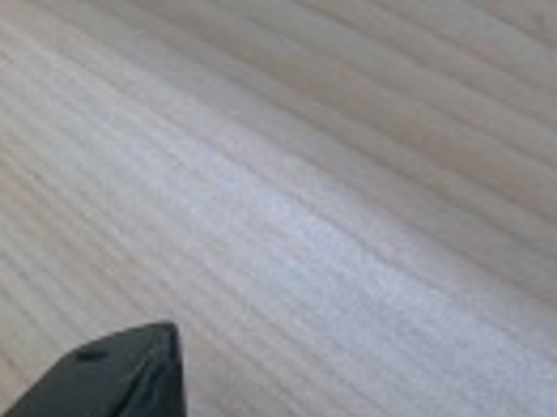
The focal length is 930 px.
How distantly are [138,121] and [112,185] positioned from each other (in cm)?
1.2

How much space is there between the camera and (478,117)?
0.133 meters

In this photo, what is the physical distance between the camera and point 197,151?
13.8 cm

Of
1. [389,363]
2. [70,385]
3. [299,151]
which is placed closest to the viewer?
[70,385]

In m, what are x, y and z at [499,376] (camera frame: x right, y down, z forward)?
(0.027, 0.021, 0.110)

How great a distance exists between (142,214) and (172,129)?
1.5cm

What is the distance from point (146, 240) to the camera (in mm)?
130

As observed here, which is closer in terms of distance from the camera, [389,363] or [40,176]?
[389,363]

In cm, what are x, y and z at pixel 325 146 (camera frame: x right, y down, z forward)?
(0.7, -0.9, 13.5)

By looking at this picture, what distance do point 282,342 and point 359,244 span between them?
0.057ft

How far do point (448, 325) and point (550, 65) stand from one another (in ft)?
0.152

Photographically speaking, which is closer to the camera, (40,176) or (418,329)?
(418,329)

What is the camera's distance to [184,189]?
5.28 inches

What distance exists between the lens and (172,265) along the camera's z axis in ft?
0.417

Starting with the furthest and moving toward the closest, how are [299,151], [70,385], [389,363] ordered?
[299,151], [389,363], [70,385]

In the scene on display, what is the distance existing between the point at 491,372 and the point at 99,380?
51mm

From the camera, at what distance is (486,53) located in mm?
140

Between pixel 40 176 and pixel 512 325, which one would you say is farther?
pixel 40 176

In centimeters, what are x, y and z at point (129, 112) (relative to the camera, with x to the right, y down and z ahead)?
(-2.1, -1.4, 14.3)

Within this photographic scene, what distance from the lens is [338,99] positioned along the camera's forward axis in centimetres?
13.9

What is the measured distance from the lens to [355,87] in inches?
5.51

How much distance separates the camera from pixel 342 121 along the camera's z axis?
0.137m
